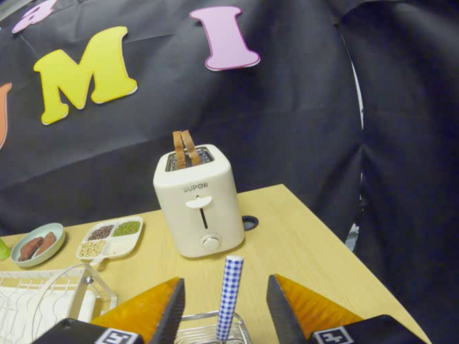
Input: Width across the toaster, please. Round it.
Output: 5 in
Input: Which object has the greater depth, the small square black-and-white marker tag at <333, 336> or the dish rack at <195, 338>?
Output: the dish rack
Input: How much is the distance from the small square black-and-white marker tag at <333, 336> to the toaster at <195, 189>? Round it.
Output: 11 in
